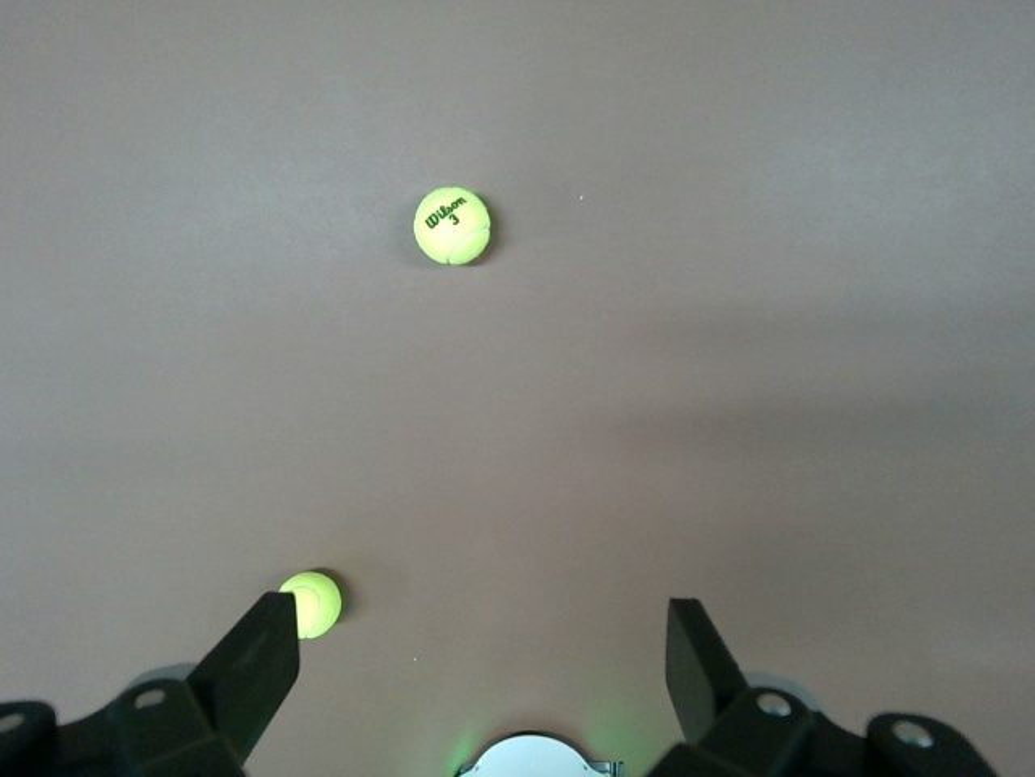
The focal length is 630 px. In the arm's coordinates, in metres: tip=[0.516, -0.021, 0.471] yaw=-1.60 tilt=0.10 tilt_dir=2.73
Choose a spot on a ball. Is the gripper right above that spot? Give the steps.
Ball: at (450, 225)
Where the gripper would land: (530, 371)
Offset right in the picture ~ -0.064 m
Offset up in the picture ~ 0.139 m
Picture right, in the arm's axes = (cos(yaw), sin(yaw)) = (cos(-1.60), sin(-1.60)) = (-0.029, -1.000)
Picture up, in the arm's axes = (-sin(yaw), cos(yaw)) = (1.000, -0.029)
Move = offset right * picture right + offset up * picture up = -0.064 * (-0.029, -1.000) + 0.139 * (1.000, -0.029) = (0.141, 0.060) m
New position = tip + move = (0.516, -0.021) + (0.141, 0.060) = (0.657, 0.039) m
Length of the move = sqrt(0.141**2 + 0.060**2) = 0.153 m
Lined up (within 0.02 m)? 0.153 >= 0.02, so no
